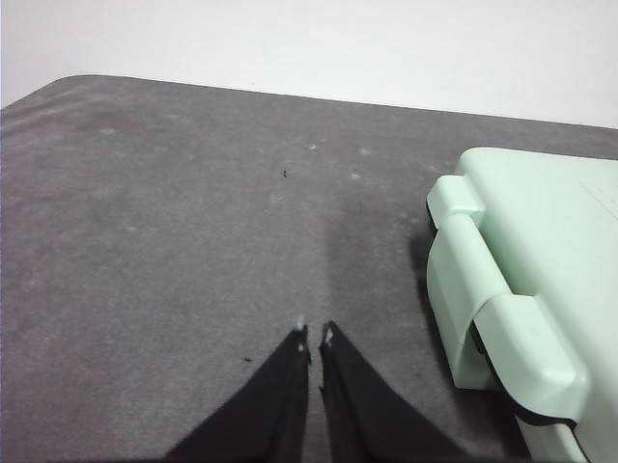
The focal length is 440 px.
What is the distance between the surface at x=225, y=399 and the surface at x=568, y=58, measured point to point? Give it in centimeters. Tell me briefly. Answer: A string stretched from the surface at x=225, y=399 to the surface at x=568, y=58 would measure 69.7 cm.
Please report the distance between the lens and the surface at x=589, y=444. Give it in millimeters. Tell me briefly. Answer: The surface at x=589, y=444 has a depth from the camera of 162 mm.
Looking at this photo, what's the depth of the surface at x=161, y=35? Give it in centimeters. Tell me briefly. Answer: The surface at x=161, y=35 sits 64.0 cm from the camera.
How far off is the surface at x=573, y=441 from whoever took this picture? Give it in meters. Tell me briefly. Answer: Along the camera's viewing axis, the surface at x=573, y=441 is 0.169 m out.
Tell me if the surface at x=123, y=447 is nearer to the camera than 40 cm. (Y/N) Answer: Y
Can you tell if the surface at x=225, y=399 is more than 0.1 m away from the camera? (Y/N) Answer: Y
